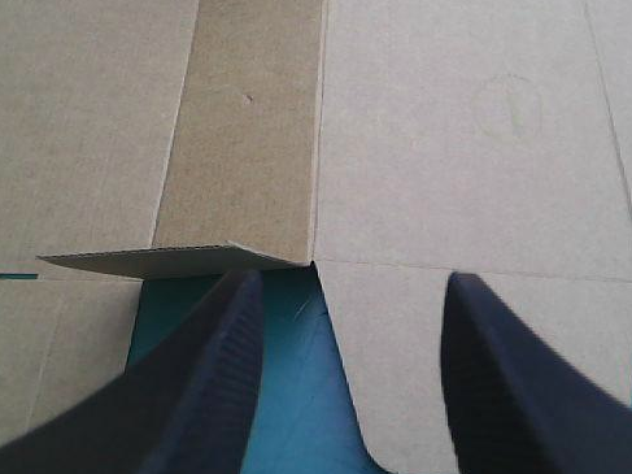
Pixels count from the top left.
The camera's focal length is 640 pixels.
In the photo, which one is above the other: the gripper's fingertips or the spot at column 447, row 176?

The spot at column 447, row 176

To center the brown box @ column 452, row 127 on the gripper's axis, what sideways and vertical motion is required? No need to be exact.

7 centimeters right, 6 centimeters down

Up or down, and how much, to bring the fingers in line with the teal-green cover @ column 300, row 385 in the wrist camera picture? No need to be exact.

16 centimeters down

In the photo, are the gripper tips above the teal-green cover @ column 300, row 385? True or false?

True

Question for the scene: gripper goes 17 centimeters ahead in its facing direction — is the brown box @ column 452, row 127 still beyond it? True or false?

True

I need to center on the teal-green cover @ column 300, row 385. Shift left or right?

Left

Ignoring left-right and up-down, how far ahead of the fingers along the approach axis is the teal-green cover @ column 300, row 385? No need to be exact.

16 centimeters

